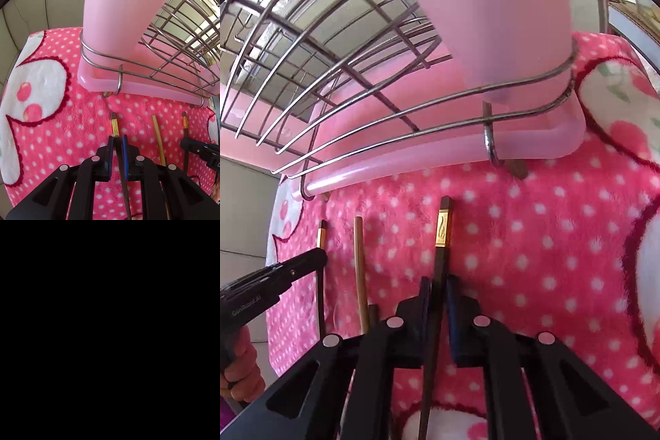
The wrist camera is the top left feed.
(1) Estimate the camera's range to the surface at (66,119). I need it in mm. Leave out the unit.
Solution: 123
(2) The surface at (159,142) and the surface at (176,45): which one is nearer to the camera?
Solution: surface at (176,45)
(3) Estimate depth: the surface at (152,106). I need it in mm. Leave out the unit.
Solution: 153
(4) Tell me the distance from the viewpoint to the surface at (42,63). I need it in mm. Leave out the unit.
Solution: 134
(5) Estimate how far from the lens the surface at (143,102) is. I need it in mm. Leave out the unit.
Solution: 152
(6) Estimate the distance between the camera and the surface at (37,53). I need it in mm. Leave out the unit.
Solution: 135
